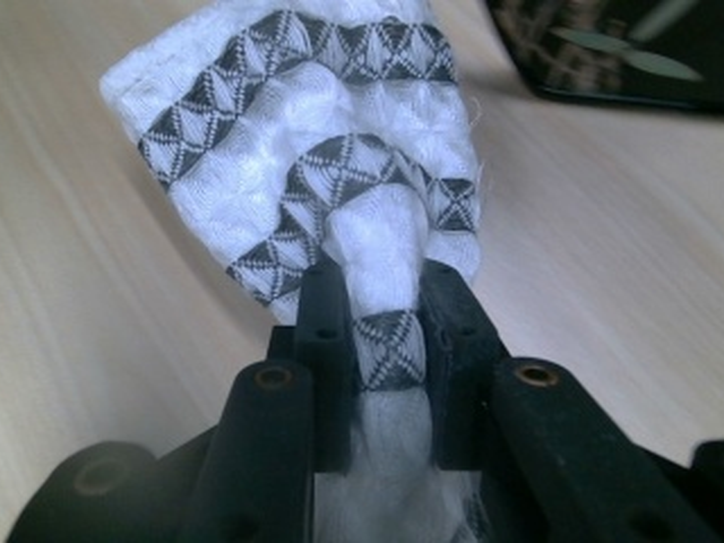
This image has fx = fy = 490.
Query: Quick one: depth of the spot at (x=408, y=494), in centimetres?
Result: around 7.8 centimetres
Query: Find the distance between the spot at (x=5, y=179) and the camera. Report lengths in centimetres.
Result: around 15.2 centimetres
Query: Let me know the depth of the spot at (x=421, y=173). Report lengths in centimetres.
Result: around 9.8 centimetres
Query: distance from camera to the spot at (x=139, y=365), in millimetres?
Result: around 136 millimetres
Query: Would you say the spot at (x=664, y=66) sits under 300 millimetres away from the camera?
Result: yes
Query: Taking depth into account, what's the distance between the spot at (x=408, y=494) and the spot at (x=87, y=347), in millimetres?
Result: around 106 millimetres
